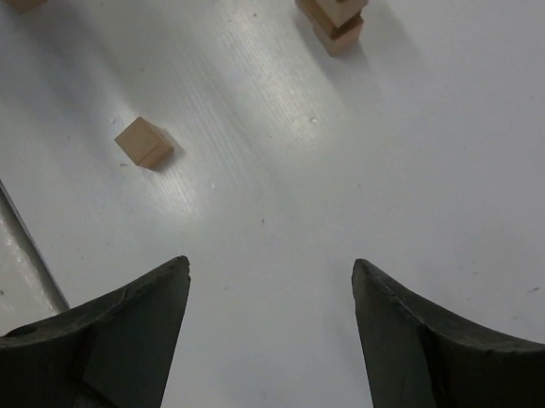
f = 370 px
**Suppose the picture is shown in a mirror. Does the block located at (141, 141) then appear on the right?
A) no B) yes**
B

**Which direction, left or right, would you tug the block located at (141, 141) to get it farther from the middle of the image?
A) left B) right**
A

